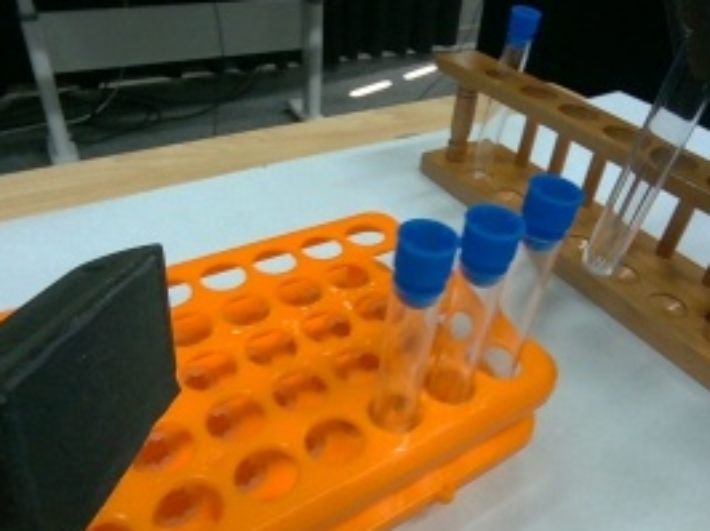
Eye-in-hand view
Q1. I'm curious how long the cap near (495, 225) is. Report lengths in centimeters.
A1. 2.1

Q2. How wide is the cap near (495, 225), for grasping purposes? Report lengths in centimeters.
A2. 1.3

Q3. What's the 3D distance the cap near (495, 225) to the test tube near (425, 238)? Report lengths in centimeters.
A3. 2.0

